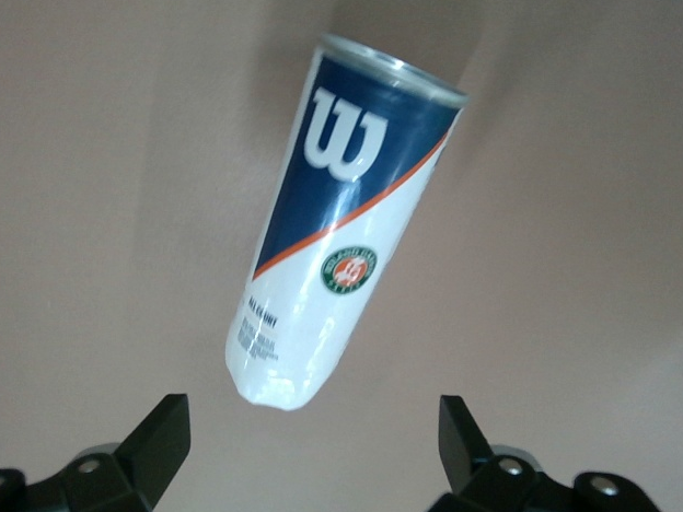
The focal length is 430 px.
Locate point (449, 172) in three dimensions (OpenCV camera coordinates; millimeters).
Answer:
(66, -51, 259)

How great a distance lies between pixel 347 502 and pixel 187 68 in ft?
1.382

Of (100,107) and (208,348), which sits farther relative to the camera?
(208,348)

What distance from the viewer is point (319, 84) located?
0.178m

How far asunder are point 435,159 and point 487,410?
261 mm

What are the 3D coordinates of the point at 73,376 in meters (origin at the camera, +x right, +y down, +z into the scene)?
(-0.220, 0.100, 0.345)

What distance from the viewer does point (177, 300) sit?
0.307 m

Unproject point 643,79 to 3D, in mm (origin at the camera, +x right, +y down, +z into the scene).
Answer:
(166, -97, 232)

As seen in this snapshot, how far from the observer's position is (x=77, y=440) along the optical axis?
0.385 m

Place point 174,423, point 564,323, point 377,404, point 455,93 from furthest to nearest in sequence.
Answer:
point 377,404 > point 564,323 > point 455,93 > point 174,423

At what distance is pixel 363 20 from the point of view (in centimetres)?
21.9

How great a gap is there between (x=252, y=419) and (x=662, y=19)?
39.2cm

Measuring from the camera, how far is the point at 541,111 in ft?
0.790

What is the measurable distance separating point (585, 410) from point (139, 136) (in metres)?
0.405

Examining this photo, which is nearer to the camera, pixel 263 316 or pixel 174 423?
pixel 174 423

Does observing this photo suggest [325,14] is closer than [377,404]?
Yes

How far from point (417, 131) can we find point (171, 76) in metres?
0.145

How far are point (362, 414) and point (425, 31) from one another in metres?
0.294

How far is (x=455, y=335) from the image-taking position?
1.056ft

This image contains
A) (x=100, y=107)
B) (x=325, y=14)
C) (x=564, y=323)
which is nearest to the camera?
(x=325, y=14)

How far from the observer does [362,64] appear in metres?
0.164

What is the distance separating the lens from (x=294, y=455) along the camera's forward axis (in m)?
0.395

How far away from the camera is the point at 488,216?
273 millimetres
